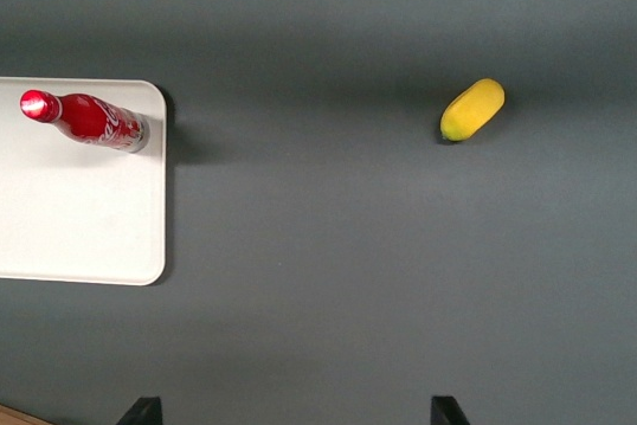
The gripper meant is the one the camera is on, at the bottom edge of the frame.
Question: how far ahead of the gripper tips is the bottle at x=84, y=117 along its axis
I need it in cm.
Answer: 32.4

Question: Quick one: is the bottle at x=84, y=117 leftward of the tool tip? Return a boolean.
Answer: True

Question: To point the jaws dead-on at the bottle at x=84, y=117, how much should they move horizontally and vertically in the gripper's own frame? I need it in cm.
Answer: left 23.1, up 14.5

